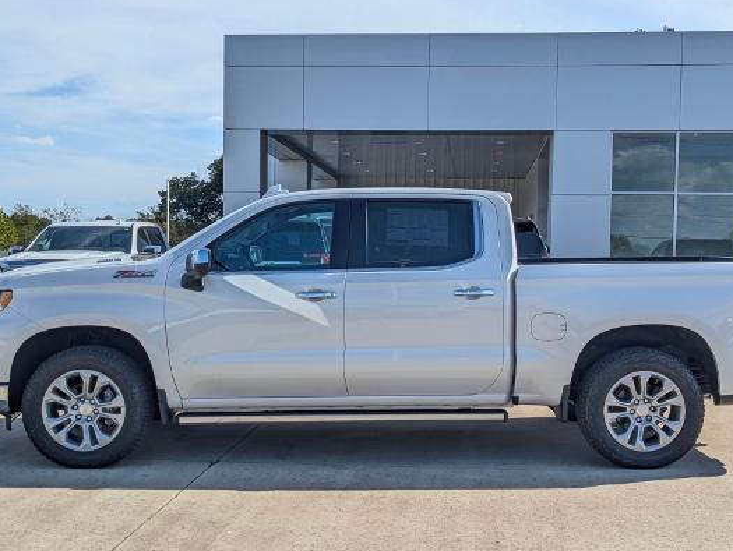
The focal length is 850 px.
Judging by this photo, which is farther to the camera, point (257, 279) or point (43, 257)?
point (43, 257)

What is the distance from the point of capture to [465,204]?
20.1 feet

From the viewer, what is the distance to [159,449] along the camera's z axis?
262 inches

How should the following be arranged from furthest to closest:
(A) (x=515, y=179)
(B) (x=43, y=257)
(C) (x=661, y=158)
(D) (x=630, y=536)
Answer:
(A) (x=515, y=179) → (C) (x=661, y=158) → (B) (x=43, y=257) → (D) (x=630, y=536)

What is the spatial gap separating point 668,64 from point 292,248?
37.5ft

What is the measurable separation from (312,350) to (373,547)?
1682 millimetres

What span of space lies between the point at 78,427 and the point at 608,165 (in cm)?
1172

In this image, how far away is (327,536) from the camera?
4.70 metres

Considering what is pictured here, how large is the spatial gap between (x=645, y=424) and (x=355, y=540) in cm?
240

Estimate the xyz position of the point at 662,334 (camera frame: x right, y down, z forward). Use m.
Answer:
(2.11, 0.42, 5.98)

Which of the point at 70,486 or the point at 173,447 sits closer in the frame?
the point at 70,486

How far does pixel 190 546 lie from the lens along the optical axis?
457 centimetres

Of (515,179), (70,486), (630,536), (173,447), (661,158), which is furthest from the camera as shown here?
(515,179)

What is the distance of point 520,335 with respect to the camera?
5825 millimetres

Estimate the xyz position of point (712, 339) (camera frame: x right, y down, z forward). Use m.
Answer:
(2.40, 0.44, 5.81)

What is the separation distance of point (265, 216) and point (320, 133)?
34.5 feet

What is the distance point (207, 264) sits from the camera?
5.75m

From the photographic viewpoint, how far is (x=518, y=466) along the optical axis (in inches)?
240

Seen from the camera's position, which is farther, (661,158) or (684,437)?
(661,158)

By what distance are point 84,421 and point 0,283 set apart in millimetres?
1139

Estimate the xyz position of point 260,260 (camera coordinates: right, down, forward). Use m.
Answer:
(-0.75, -0.11, 6.05)

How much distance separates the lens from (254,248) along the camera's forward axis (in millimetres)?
6065

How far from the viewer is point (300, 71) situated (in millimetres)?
15659
